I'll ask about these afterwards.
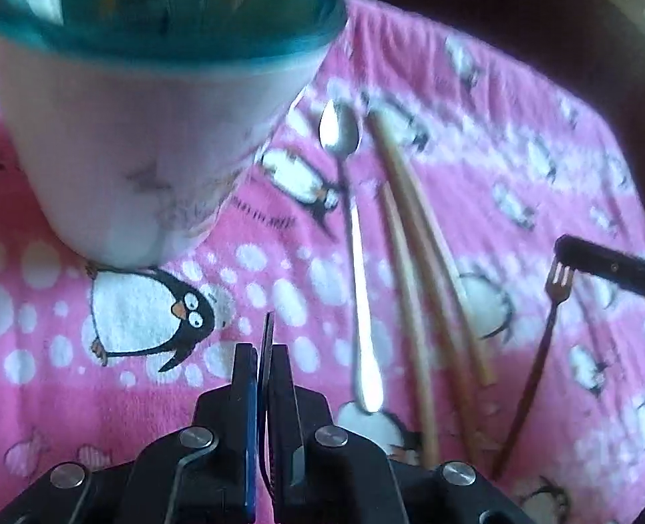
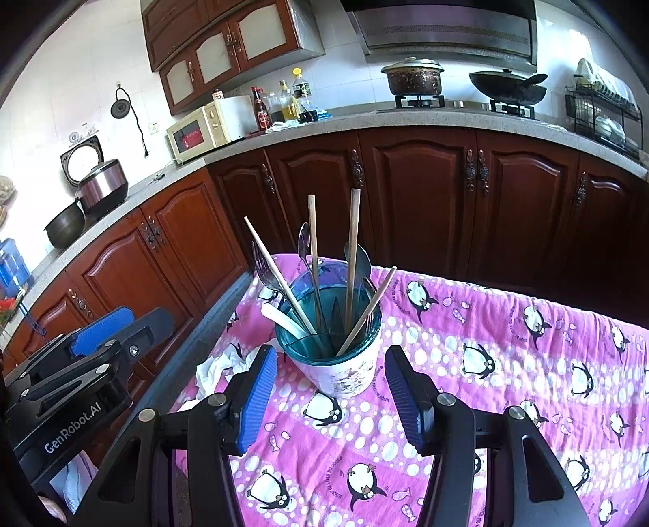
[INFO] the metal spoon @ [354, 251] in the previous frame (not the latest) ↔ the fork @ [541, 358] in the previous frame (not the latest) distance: 141mm.
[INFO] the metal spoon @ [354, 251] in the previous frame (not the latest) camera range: 215mm.
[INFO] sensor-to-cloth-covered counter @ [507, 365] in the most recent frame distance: 278mm.
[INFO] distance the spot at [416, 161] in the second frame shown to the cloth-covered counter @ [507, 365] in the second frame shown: 697mm.
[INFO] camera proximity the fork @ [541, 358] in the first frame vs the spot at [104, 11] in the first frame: The spot at [104, 11] in the first frame.
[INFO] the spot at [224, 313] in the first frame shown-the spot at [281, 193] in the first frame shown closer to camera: The spot at [224, 313] in the first frame shown.
